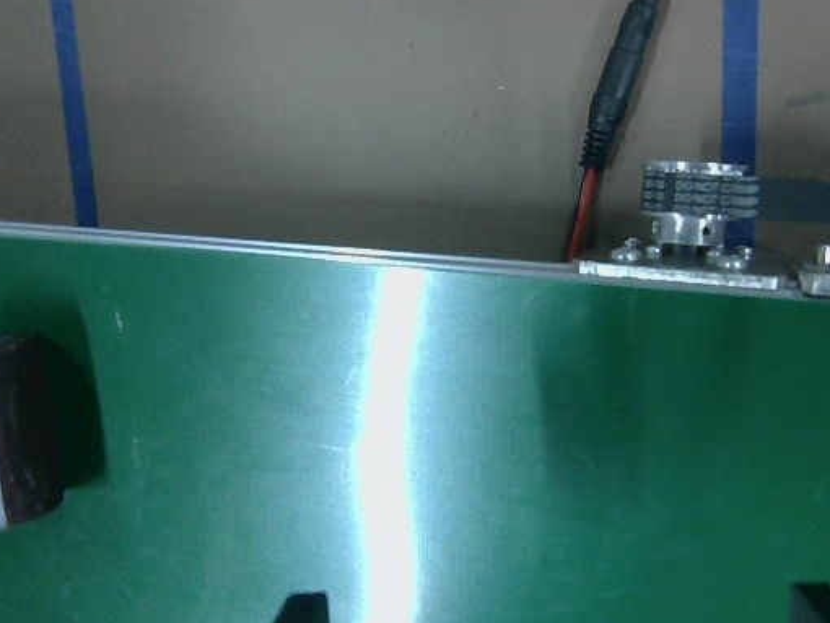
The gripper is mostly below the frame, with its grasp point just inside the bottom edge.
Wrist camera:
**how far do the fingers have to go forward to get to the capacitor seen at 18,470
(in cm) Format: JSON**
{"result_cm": 5.7}

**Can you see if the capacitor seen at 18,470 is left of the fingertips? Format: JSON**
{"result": true}

